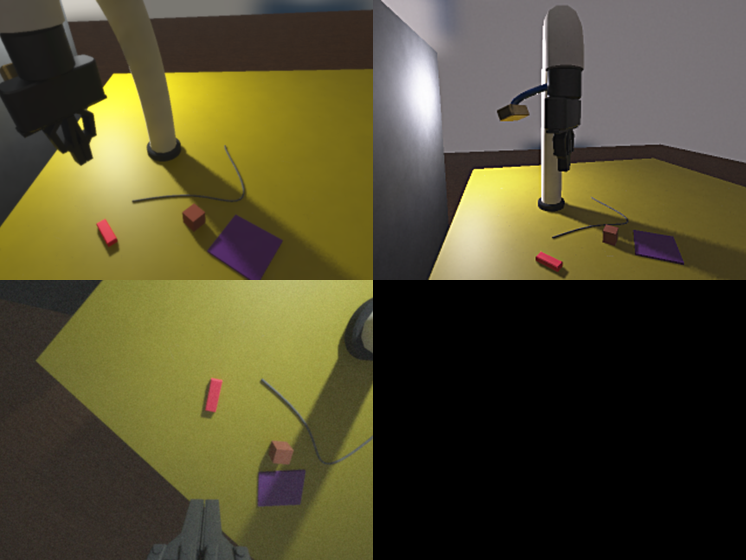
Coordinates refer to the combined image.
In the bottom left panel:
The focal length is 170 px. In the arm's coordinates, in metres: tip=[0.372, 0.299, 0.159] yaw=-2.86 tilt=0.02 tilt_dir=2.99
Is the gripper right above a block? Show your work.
Block: at (213, 394)
Going straight down, the gripper lands at: (211, 411)
Offset right in the image ≈ 0.004 m
Offset up in the image ≈ 0.034 m
Image right, in the arm's axes = (cos(yaw), sin(yaw)) = (cos(-2.86), sin(-2.86)) = (-0.961, -0.278)
Image up, in the arm's axes = (-sin(yaw), cos(yaw)) = (0.278, -0.961)
Move = offset right × image right + offset up × image up = 0.004 × (-0.961, -0.278) + 0.034 × (0.278, -0.961) = (0.006, -0.034) m
Target = tip + move = (0.372, 0.299) + (0.006, -0.034) = (0.378, 0.265) m
Distance to move = √(0.006² + (-0.034)²) = 0.035 m
Lined up (within 0.02 m)? 0.035 ≥ 0.02, so no
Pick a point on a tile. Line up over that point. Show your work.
Tile: at (280, 487)
Going straight down, the gripper lands at: (211, 411)
Offset right in the image ≈ 0.151 m
Offset up in the image ≈ -0.178 m
Image right, in the arm's axes = (cos(yaw), sin(yaw)) = (cos(-2.86), sin(-2.86)) = (-0.961, -0.278)
Image up, in the arm's axes = (-sin(yaw), cos(yaw)) = (0.278, -0.961)
Move = offset right × image right + offset up × image up = 0.151 × (-0.961, -0.278) + (-0.178) × (0.278, -0.961) = (-0.195, 0.129) m
Target = tip + move = (0.372, 0.299) + (-0.195, 0.129) = (0.177, 0.428) m
Distance to move = √((-0.195)² + 0.129²) = 0.234 m
Lined up before the move (within 0.02 m)? 0.234 ≥ 0.02, so no
